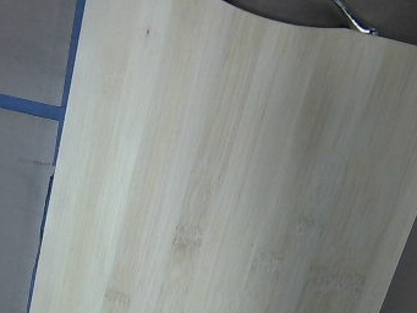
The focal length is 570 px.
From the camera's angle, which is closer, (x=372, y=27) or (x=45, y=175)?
(x=372, y=27)

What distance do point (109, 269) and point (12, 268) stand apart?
80 mm

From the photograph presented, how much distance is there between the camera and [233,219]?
1.273 feet

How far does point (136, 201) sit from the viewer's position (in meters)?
0.39

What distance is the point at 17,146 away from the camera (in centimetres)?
39.8

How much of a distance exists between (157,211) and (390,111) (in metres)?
0.16

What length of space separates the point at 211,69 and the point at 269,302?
167mm

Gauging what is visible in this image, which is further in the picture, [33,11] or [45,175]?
[45,175]

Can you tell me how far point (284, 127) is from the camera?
1.226 ft

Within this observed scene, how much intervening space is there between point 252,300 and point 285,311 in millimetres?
24

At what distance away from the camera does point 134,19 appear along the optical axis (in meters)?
0.36

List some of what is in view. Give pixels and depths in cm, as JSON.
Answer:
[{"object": "wooden cutting board", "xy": [247, 223], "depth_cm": 38.8}]

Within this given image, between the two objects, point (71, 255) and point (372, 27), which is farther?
point (71, 255)

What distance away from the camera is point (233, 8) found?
1.184 ft

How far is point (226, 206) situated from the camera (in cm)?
38.6

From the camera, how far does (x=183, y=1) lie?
1.185 ft

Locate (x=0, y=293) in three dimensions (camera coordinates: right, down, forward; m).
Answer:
(-0.161, 0.106, 0.424)

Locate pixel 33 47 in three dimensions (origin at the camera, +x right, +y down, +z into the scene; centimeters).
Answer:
(-11.9, -7.4, 38.2)
